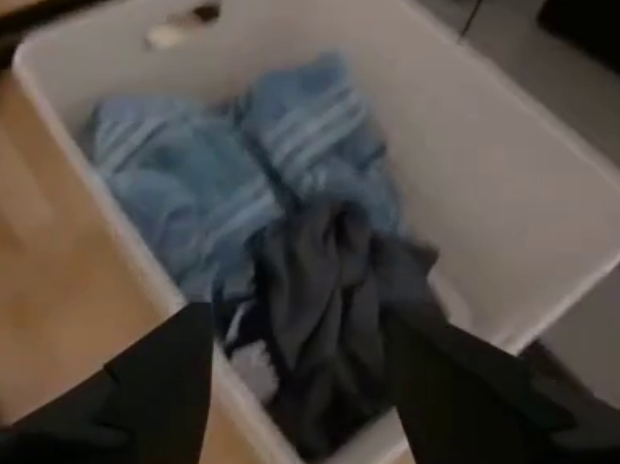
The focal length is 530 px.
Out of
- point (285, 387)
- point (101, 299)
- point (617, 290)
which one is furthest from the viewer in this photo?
point (617, 290)

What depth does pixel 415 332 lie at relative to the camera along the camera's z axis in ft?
0.305

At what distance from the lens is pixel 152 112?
402 millimetres

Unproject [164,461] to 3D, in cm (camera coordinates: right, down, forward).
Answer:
(-2.0, 3.1, 6.9)

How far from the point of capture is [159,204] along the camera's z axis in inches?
14.46

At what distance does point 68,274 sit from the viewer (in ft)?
1.650

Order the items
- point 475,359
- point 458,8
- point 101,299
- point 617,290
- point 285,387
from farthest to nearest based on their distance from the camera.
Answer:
point 458,8 > point 617,290 > point 101,299 > point 285,387 > point 475,359

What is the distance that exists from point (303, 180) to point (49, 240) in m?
0.283

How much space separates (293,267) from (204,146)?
121 mm

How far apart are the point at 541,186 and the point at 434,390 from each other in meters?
0.373

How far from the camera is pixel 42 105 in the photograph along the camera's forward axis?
0.331m

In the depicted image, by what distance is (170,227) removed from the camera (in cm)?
36.7

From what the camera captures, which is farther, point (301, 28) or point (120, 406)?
point (301, 28)

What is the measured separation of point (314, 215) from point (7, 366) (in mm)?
314

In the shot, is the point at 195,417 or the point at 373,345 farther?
the point at 373,345

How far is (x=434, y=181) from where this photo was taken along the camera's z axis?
0.500 meters

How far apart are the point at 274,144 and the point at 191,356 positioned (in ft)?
1.171

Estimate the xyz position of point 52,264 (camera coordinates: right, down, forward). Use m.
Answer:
(-0.261, 0.033, 0.505)

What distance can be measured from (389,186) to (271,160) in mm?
131

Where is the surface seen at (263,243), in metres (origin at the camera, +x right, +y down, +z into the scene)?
(-0.037, 0.009, 0.399)

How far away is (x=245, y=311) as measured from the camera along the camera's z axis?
37.0 cm

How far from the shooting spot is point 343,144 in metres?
0.452

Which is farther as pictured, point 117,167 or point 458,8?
point 458,8
